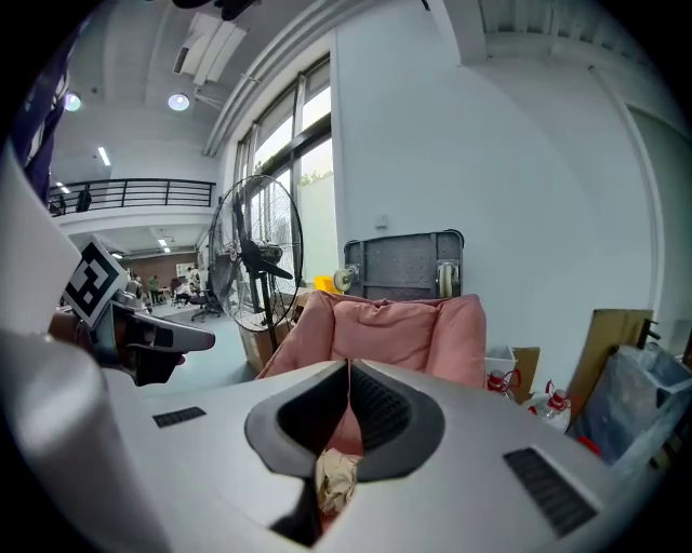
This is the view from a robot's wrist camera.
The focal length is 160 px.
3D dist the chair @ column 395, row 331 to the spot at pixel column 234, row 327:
3.0 metres
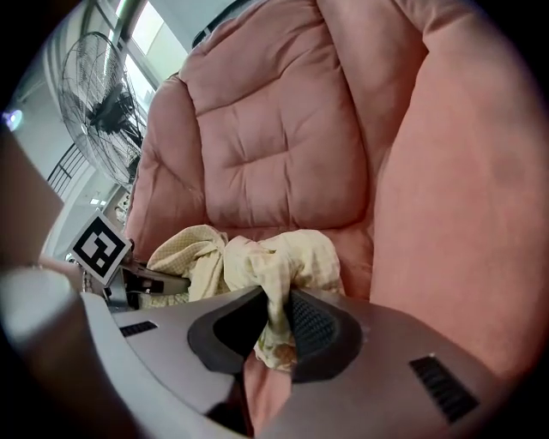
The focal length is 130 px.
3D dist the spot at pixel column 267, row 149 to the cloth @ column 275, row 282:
0.2 metres
